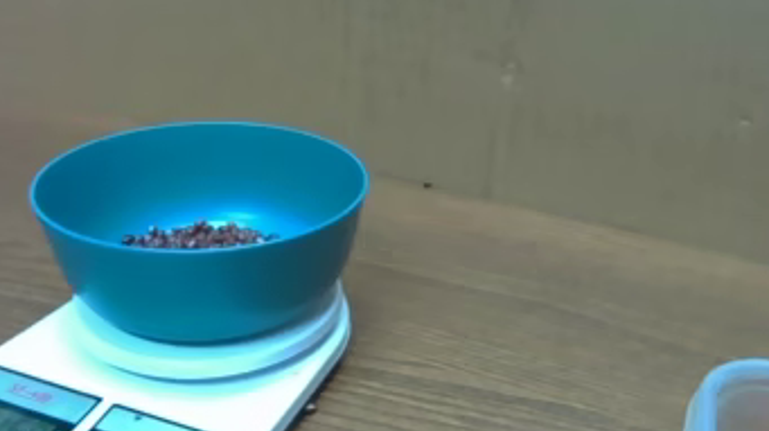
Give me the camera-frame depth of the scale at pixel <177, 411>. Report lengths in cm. About 34.1 cm.
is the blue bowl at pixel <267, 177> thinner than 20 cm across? Yes.
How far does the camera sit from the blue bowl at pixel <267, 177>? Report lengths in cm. About 46.4 cm.
